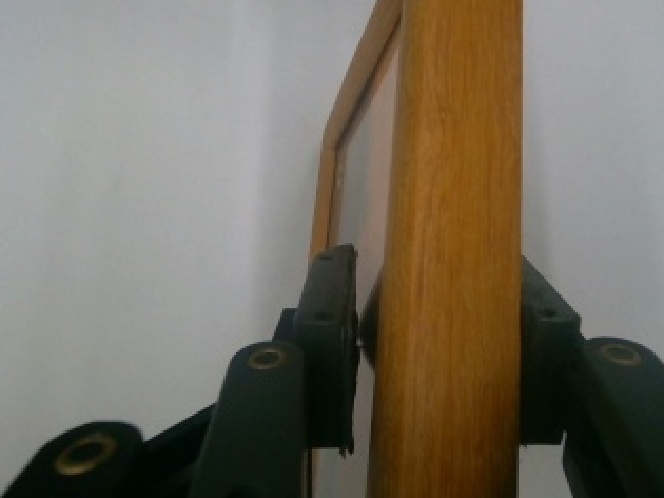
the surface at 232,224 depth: 201mm
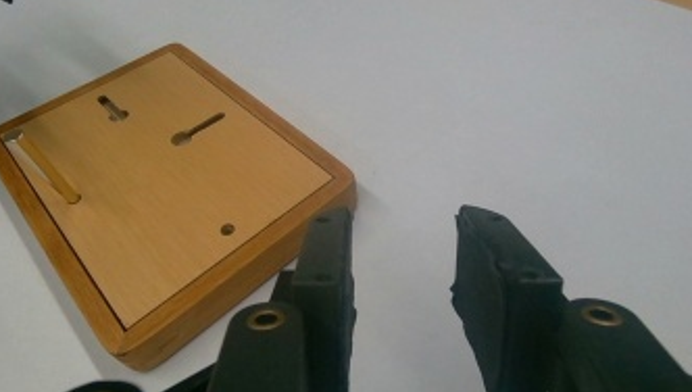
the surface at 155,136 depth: 237mm
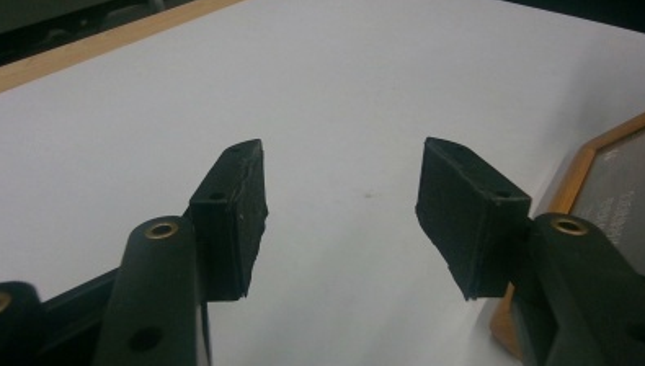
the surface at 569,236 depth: 69mm
